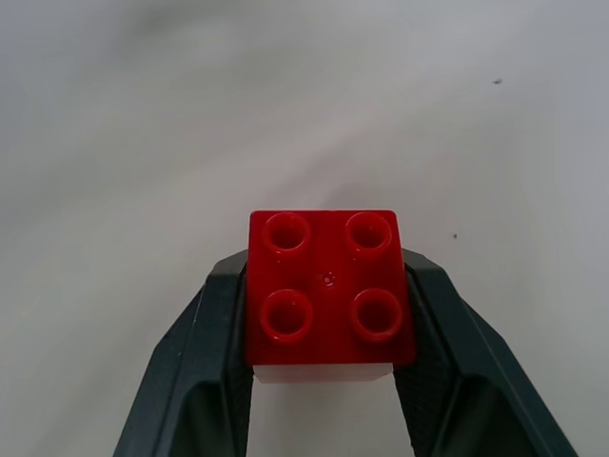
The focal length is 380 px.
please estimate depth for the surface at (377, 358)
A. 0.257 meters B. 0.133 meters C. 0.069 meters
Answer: C.
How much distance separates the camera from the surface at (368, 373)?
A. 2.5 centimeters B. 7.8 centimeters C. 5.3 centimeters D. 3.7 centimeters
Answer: B.
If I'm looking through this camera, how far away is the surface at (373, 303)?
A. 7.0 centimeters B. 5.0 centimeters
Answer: A.
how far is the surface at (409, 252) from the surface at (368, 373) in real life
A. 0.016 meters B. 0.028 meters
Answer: B.
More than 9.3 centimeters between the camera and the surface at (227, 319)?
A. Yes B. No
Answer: B.
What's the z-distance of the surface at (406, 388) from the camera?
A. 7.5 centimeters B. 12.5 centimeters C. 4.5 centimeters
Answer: A.
